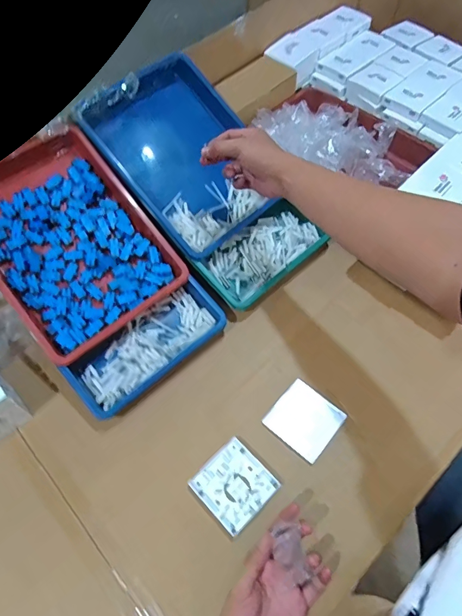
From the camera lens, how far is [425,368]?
24.15 inches

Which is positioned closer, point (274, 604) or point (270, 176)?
point (274, 604)

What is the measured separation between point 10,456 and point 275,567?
14.95 inches

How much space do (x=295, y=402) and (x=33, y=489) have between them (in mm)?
372

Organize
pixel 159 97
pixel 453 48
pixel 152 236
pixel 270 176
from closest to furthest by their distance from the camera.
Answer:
pixel 270 176 < pixel 152 236 < pixel 159 97 < pixel 453 48

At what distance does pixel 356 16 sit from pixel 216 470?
98.0 centimetres

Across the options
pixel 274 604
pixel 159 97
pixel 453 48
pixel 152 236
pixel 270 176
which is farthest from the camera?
pixel 453 48

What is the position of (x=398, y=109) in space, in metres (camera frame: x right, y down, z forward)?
(0.334, -0.396, 0.825)

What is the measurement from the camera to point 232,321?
66.7 cm

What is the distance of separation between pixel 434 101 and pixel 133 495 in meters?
0.877

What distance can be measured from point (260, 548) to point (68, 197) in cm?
56.5

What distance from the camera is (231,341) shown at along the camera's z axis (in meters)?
0.661

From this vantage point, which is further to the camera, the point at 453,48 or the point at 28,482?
the point at 453,48

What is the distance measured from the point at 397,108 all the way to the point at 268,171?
0.458m

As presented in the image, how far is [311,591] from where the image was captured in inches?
18.53

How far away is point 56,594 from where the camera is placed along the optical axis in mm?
496

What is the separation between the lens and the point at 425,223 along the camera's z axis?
1.269ft

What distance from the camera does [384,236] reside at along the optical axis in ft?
1.383

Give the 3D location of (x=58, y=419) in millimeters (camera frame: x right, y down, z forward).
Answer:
(-248, 160, 598)

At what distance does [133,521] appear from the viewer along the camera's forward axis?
1.784 ft

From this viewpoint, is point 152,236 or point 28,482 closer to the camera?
point 28,482

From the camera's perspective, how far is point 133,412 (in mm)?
620

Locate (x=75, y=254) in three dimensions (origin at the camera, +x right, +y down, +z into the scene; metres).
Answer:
(-0.240, -0.083, 0.642)
